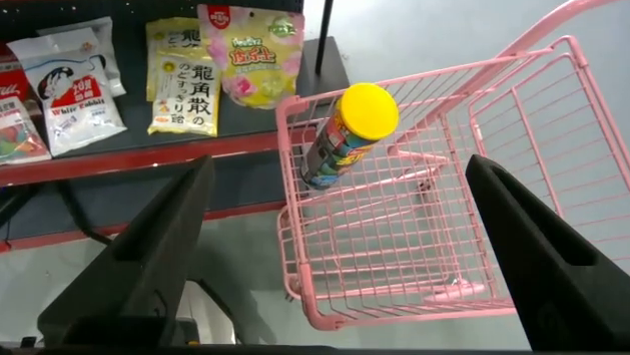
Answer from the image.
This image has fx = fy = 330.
Q: point column 356, row 251 or point column 71, row 50 nearer to camera
A: Point column 71, row 50.
Q: Does point column 70, row 175 lie beyond 30 centimetres of the camera? Return a boolean.
A: True
Q: Quick one: depth of point column 70, row 71? I need it in centimeters. A rough figure will do. Write numbers in words.
A: Sixty-one centimetres.
Q: What's the camera's distance to point column 379, row 134? I need it in centimeters. A rough figure will do. Write numbers in words.
A: Thirty-four centimetres.
Q: depth of point column 16, row 326
I need it in centimeters. A rough figure will do. Write numbers in words.
A: Ninety-seven centimetres.
